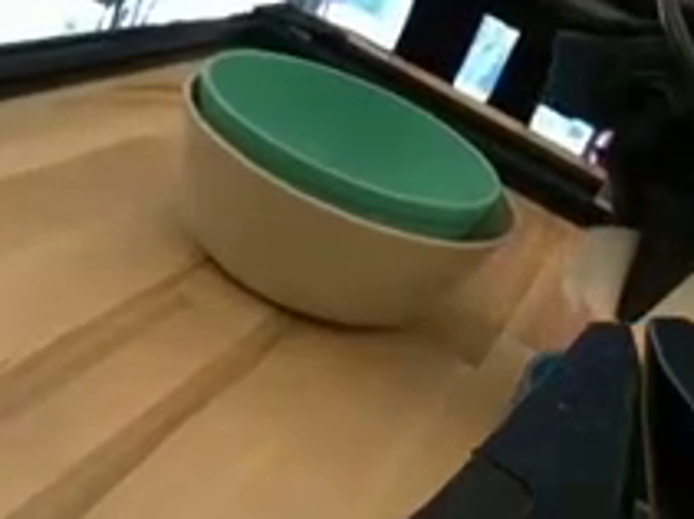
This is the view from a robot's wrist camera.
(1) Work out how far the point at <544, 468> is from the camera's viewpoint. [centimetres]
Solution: About 7.1 centimetres.
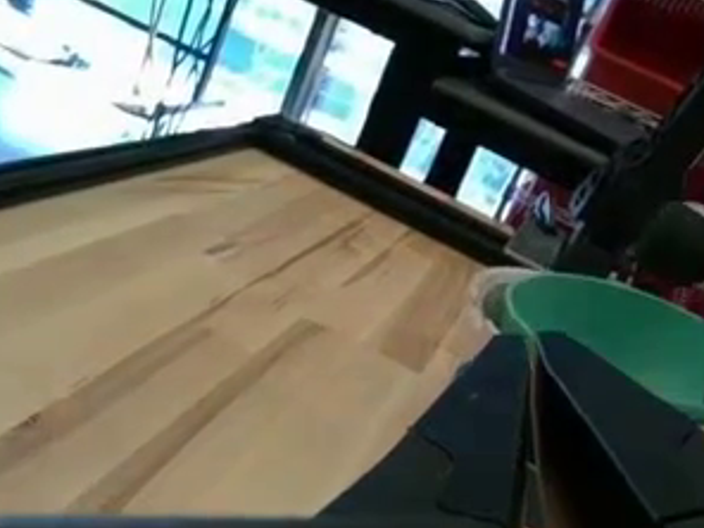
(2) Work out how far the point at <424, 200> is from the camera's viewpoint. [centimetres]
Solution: About 83.2 centimetres.
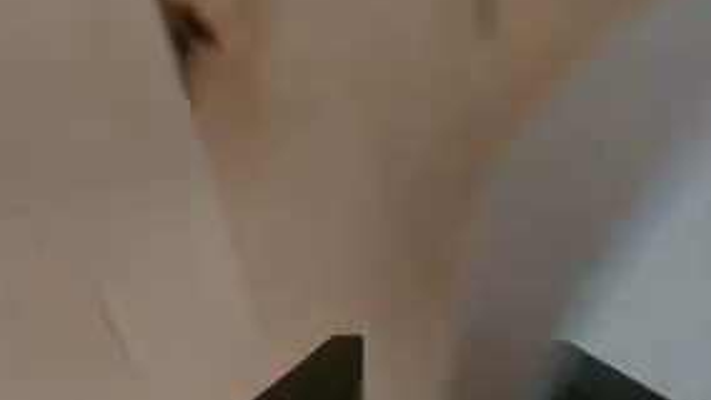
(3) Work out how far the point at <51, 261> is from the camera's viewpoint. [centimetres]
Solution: About 15.5 centimetres.
